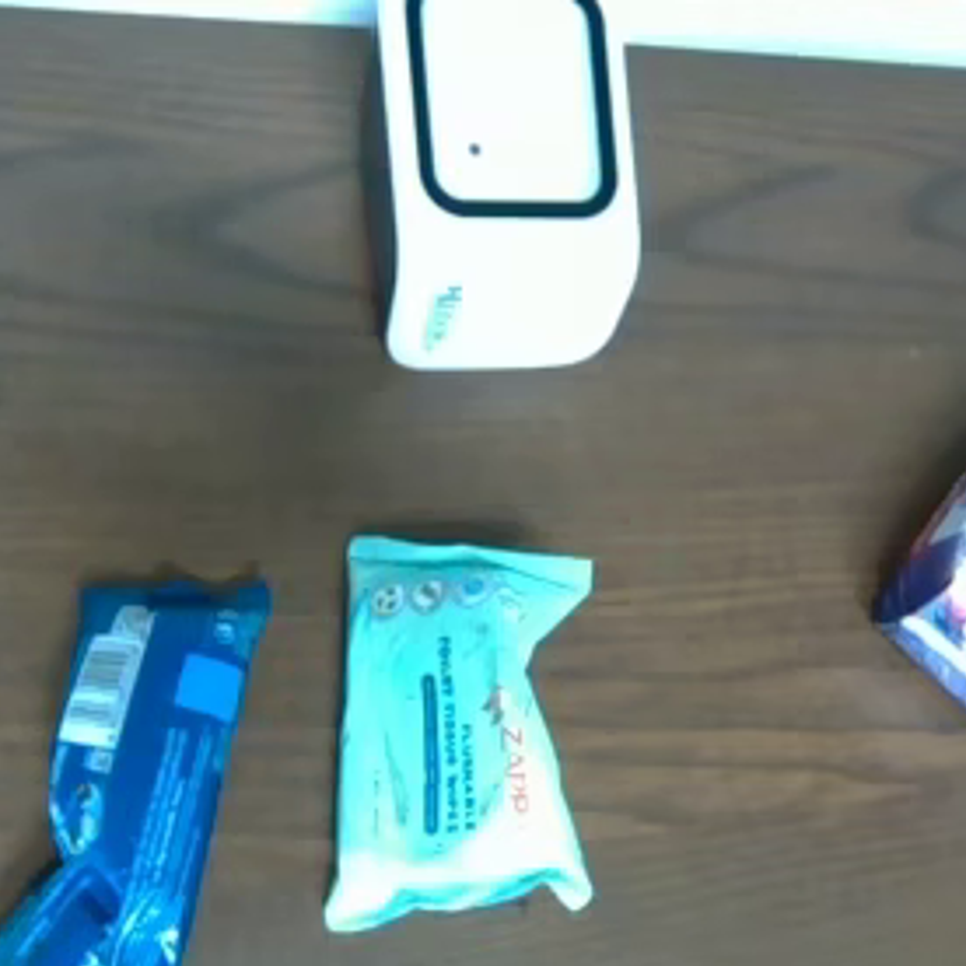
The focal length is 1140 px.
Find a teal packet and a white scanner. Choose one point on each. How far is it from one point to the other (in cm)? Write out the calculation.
Teal packet: at (456, 834), depth ≈ 34.2 cm
White scanner: at (498, 99), depth ≈ 38.5 cm
Gap in the image plane ≈ 24.2 cm
Depth gap = 38.5 - 34.2 = 4.3 cm
Total distance = √(gap in the image plane² + depth gap²) = √(24.2² + 4.3²) = 24.6 cm
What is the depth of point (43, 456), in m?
0.388
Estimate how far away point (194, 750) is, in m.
0.338
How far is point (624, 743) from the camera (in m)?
0.404
